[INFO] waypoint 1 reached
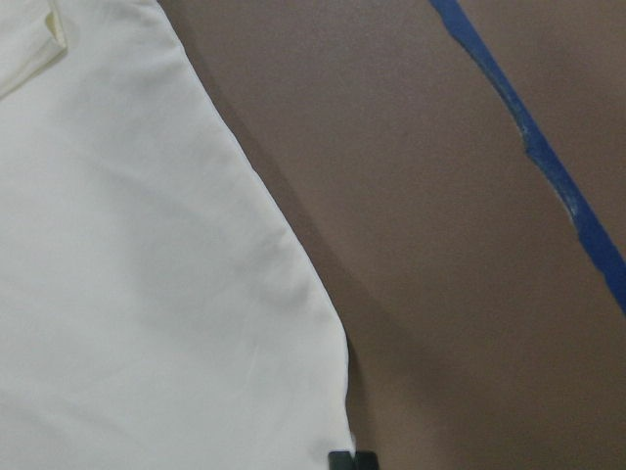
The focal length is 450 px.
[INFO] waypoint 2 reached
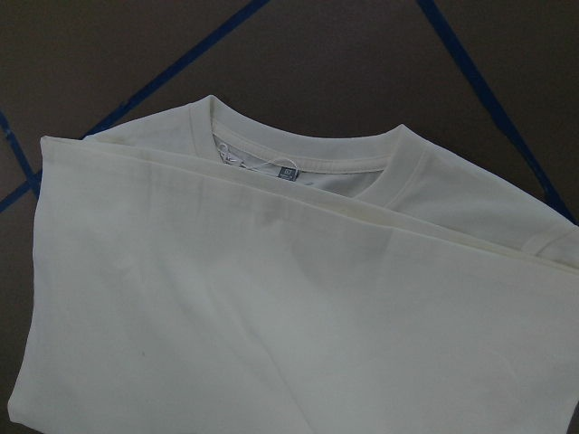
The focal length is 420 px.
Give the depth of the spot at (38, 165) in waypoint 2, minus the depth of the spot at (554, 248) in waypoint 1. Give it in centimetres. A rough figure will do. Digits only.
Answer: 23
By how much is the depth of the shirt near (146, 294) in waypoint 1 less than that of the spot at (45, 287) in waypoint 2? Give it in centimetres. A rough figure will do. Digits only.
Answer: 19
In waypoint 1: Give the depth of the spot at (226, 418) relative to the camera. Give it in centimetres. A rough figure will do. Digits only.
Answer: 21
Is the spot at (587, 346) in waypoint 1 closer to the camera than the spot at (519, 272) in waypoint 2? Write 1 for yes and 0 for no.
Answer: 1
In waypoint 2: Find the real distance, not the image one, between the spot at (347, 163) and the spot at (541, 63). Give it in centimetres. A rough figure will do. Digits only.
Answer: 15
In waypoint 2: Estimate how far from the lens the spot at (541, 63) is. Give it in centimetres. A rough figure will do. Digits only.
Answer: 29
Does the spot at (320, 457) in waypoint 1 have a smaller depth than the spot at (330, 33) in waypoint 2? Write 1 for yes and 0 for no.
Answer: 1
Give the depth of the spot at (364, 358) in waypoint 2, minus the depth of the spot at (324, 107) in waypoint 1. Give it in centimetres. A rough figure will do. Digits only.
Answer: 11
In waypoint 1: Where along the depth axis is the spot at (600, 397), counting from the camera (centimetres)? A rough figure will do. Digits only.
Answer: 17
